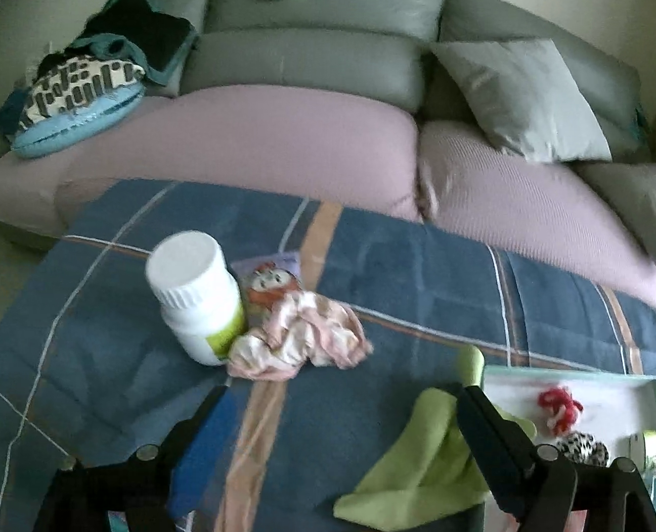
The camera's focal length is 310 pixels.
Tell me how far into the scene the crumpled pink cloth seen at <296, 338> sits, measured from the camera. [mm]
~208 mm

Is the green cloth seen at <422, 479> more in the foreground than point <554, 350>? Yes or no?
yes

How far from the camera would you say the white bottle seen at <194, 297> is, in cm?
~17.2 cm

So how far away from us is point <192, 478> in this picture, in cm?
~6.6 cm

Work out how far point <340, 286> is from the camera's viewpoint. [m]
~0.286 m

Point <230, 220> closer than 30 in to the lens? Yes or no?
yes

